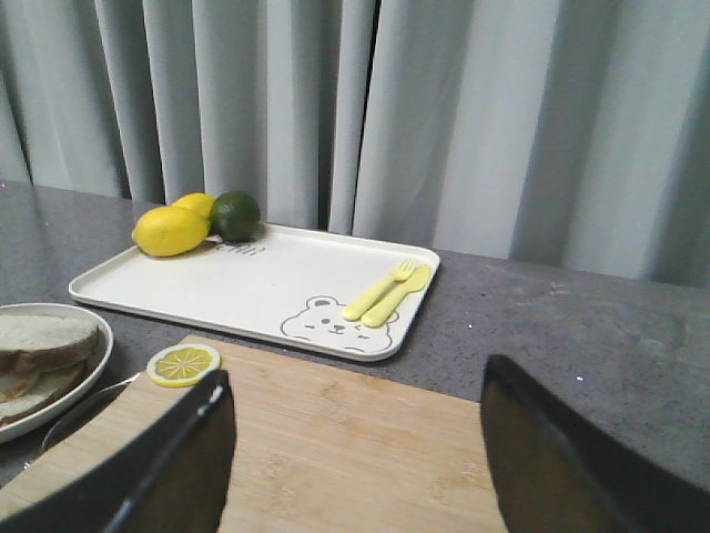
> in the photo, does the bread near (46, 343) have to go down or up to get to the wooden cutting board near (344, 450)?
down
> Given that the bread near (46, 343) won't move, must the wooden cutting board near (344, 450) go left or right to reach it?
left
